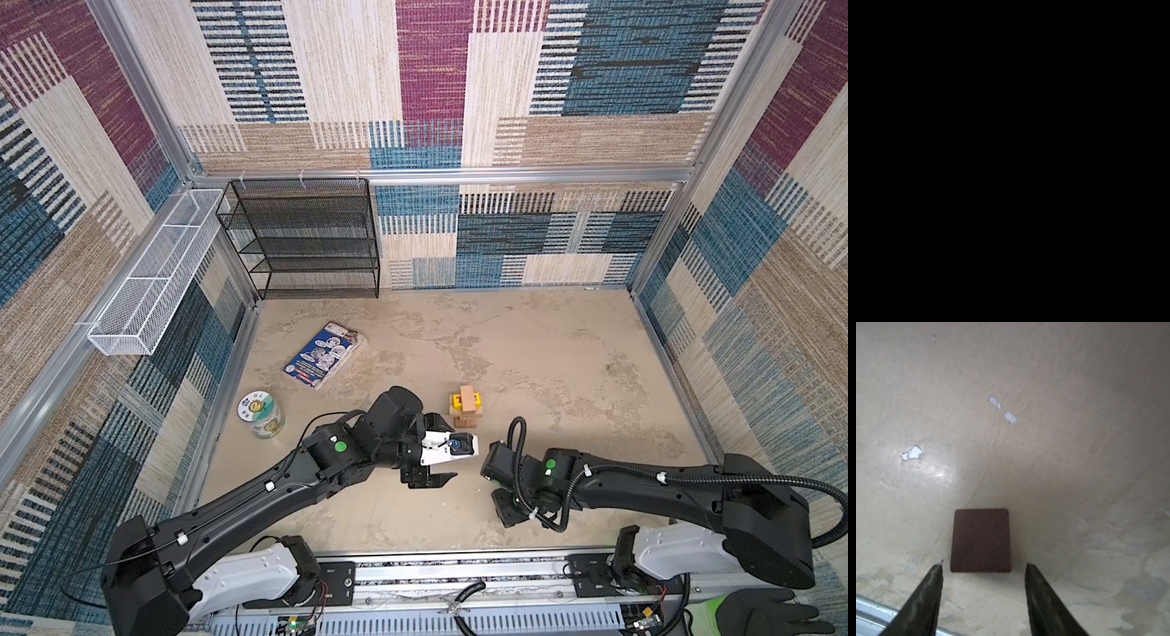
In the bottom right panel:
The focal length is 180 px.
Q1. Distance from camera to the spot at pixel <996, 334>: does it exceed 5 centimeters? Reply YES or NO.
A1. YES

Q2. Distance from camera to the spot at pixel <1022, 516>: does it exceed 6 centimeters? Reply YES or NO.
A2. YES

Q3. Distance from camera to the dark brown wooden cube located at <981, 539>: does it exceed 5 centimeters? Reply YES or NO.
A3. YES

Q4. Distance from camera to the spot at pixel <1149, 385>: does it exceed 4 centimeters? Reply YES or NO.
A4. YES

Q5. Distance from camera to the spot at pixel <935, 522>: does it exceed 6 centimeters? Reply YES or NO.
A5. YES

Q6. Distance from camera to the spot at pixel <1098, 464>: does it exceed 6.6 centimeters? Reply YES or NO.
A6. YES

